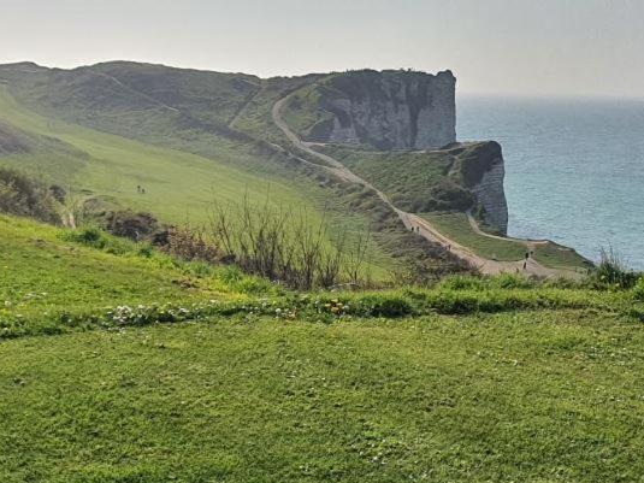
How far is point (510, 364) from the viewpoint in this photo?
14.0 meters

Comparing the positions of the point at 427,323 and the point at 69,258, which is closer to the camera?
the point at 427,323

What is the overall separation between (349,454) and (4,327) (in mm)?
8718

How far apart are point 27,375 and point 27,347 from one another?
4.88ft

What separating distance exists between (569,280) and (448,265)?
4980cm

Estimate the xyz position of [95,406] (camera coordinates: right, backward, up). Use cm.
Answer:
(-380, -1163, -277)

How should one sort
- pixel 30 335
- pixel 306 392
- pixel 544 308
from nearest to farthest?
pixel 306 392, pixel 30 335, pixel 544 308

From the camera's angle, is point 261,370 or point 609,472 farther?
point 261,370

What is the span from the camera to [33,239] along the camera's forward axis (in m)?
25.2

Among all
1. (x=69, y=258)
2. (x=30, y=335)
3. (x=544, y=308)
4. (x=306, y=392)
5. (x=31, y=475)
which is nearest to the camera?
(x=31, y=475)

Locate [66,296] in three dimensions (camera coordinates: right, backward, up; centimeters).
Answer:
(-679, -1841, -147)

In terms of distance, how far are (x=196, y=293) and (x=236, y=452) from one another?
9.75 m

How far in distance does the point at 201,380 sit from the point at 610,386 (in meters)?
7.67

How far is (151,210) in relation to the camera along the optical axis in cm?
7681

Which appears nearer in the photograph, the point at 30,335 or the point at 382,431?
the point at 382,431

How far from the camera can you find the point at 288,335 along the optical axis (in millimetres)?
15026

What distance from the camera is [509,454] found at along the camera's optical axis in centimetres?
1059

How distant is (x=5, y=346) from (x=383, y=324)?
825 cm

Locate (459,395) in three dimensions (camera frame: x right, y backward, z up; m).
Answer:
(2.45, -12.40, -2.75)

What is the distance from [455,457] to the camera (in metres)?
10.5

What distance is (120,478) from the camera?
9.71m

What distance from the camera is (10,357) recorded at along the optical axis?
13.6m

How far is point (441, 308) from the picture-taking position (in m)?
17.4
